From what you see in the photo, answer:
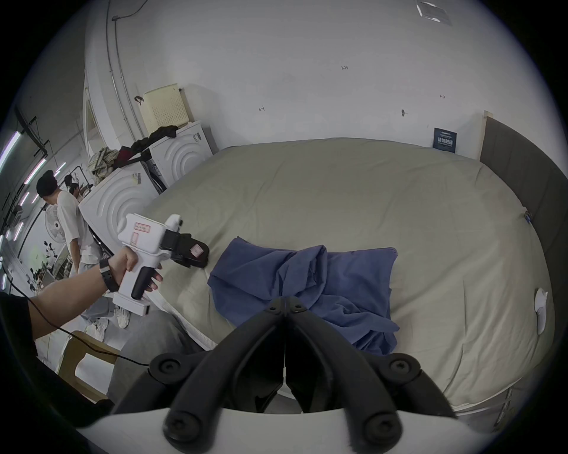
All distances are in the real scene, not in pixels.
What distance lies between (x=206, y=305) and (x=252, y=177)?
54.4 cm

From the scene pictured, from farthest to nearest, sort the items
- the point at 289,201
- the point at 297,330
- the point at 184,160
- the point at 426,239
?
the point at 184,160 > the point at 289,201 > the point at 426,239 > the point at 297,330

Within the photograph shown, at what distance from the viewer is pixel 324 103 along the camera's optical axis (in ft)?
2.84

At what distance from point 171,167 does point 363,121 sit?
4.633 ft

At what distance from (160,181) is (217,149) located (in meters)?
0.70

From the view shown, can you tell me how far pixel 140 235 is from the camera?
0.25 m

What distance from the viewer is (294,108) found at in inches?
38.14

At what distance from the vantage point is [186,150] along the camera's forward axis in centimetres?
114.9

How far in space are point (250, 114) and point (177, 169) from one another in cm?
73.0

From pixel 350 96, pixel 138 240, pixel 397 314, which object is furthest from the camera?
pixel 350 96

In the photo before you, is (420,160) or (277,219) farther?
(420,160)

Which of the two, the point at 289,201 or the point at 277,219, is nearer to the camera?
the point at 277,219

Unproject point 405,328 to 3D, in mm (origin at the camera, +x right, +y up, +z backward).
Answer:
(201, -167, -198)

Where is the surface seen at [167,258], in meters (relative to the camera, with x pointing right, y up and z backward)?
(-0.242, -0.064, -0.290)

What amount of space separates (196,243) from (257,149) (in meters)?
0.92

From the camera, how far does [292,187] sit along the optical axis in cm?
56.6

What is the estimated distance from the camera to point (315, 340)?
62 mm

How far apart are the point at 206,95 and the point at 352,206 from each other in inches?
62.40

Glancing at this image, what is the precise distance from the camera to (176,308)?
0.33 metres

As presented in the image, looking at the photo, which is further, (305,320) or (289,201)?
(289,201)

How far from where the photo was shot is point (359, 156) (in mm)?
663

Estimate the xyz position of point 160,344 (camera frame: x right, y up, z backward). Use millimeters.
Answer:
(-281, -265, -249)

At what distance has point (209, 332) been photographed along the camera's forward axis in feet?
0.90
